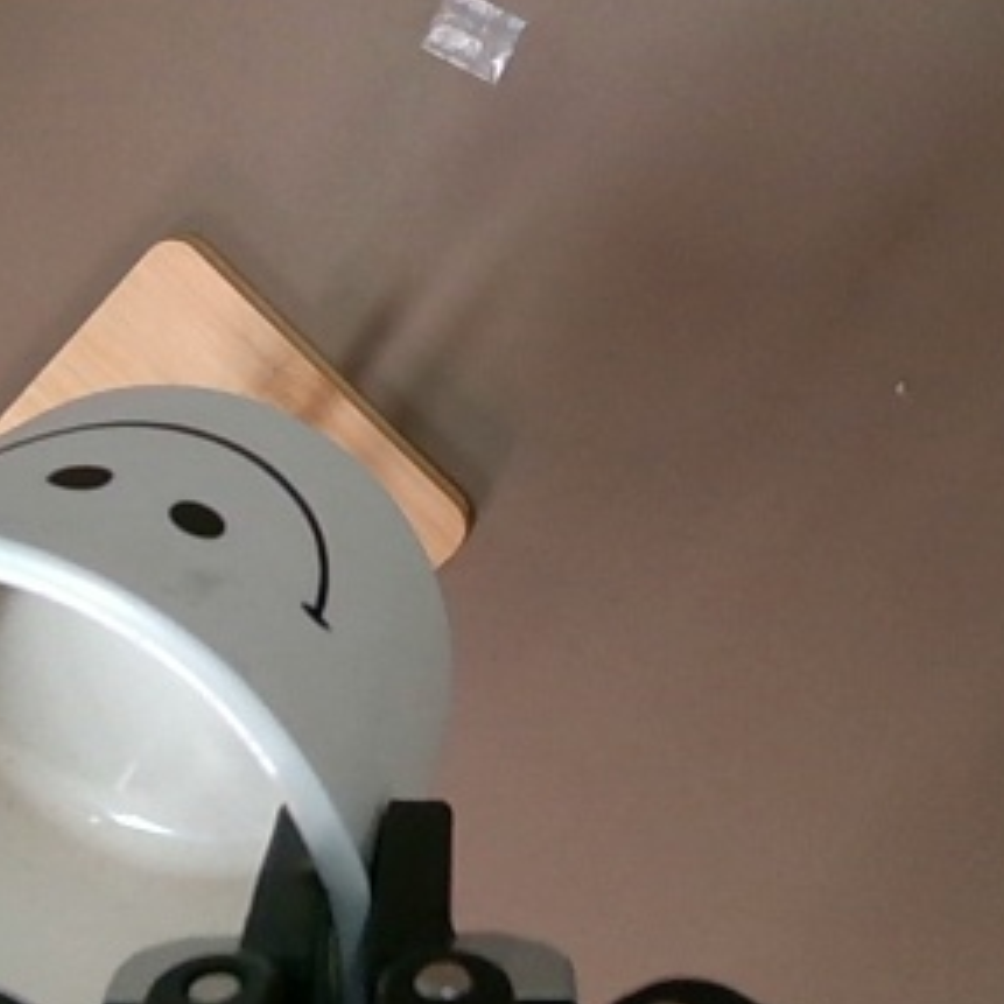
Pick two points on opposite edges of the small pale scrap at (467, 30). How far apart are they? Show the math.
Physical size ≈ 3.0 cm
Opposite edges: (434, 14), (512, 53)
Size in the image = √((512 - 434)² + (53 - 14)²) = 87 px
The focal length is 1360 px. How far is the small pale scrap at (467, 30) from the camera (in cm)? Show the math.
Distance = focal length × physical size / size in the image = 1360 × 3.0 / 87 = 46.9 cm
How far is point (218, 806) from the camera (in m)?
0.221
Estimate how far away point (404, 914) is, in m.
0.133
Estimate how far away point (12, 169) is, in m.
0.512
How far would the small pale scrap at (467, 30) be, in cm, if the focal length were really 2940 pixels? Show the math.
Distance = focal length × physical size / size in the image = 2940 × 3.0 / 87 = 101.4 cm
